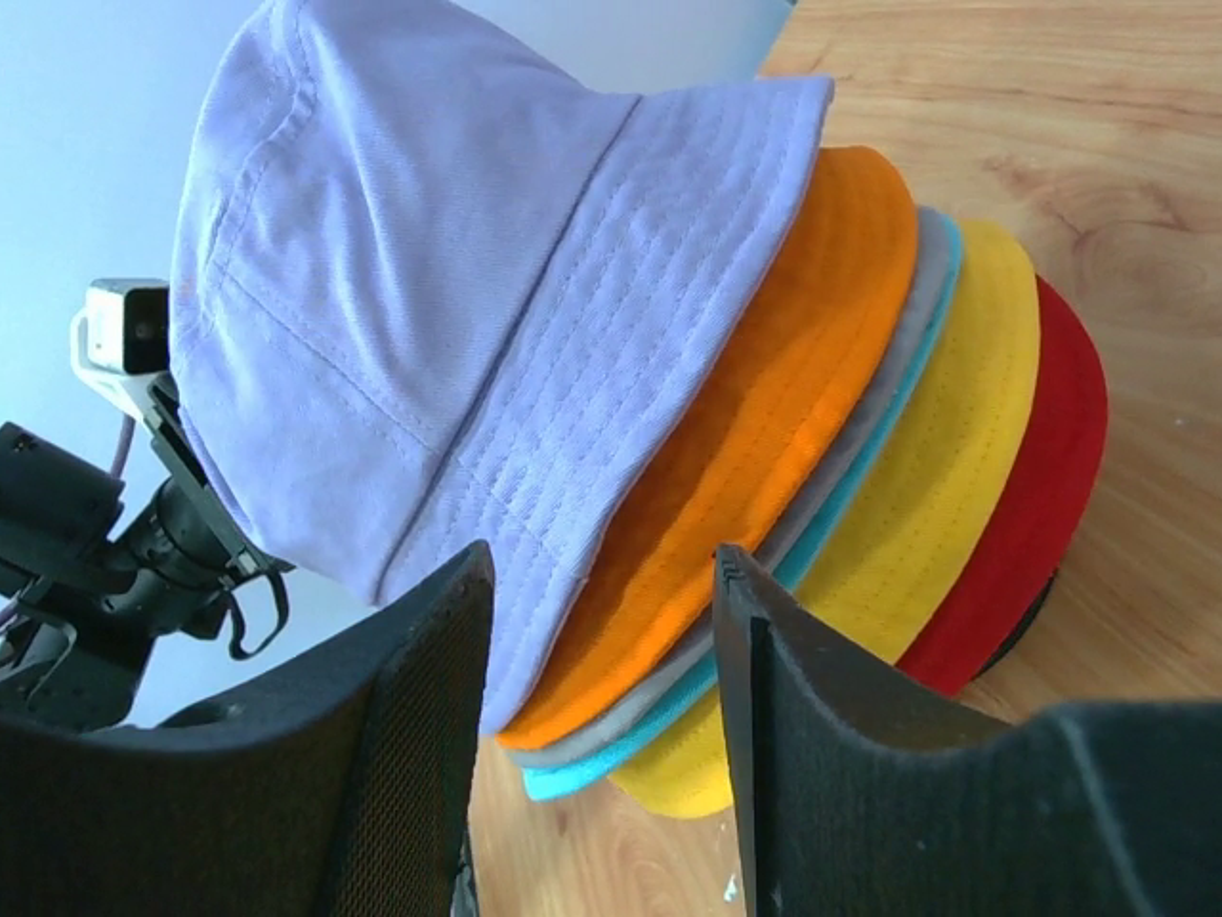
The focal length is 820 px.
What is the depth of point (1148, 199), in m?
0.325
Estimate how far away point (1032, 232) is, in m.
0.370
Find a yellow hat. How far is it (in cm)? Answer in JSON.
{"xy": [892, 562], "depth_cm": 18.8}
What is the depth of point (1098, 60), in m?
0.373
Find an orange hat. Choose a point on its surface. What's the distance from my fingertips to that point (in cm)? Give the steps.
Where the fingertips would meet: at (606, 561), depth: about 14.9 cm
Orange hat: at (728, 469), depth: about 17.6 cm
Forward = object depth - fingertip depth = 17.6 - 14.9 = 2.7 cm
Right of the fingertips: about 2.5 cm
Down from the fingertips: about -1.6 cm
Total distance = sqrt(forward^2 + right^2 + down^2) = sqrt(2.7^2 + 2.5^2 + (-1.6)^2) = 4.0 cm
